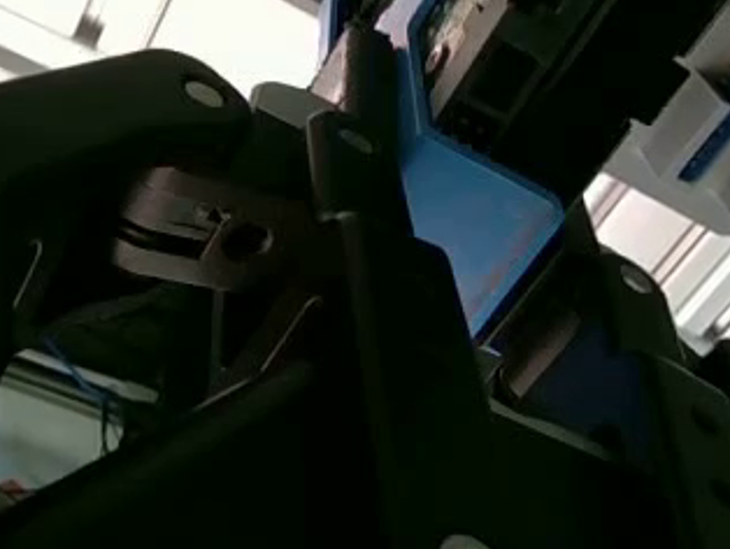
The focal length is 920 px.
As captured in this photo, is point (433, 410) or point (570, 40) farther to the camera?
point (570, 40)

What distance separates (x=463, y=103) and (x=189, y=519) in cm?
7.8

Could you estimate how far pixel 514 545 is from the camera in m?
0.071

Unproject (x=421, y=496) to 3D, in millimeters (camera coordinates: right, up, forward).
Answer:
(4, -16, 70)

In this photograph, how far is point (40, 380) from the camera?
129.6cm

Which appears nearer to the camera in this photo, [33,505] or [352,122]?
[33,505]

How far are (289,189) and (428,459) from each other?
46mm

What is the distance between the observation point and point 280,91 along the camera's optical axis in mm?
128

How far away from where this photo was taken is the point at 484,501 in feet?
0.240

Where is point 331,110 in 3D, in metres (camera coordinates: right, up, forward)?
(-0.005, 0.023, 0.128)

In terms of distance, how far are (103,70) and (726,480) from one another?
0.078 m

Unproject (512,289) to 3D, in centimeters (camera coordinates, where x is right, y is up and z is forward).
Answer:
(2.2, -0.2, 13.7)

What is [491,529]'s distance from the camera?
0.071 meters

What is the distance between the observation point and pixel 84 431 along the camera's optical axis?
4.393 ft

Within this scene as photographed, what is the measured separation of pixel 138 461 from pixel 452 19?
9.4cm

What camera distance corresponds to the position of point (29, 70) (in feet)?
1.054

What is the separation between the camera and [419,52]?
147mm

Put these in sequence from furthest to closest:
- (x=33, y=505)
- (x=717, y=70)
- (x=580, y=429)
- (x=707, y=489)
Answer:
(x=717, y=70) → (x=580, y=429) → (x=707, y=489) → (x=33, y=505)

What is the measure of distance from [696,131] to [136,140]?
25.1 centimetres

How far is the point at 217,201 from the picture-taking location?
0.105 m

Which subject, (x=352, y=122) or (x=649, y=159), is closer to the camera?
(x=352, y=122)

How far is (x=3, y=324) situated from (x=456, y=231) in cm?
7.3

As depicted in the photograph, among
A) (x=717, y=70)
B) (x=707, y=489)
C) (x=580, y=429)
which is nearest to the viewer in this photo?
(x=707, y=489)
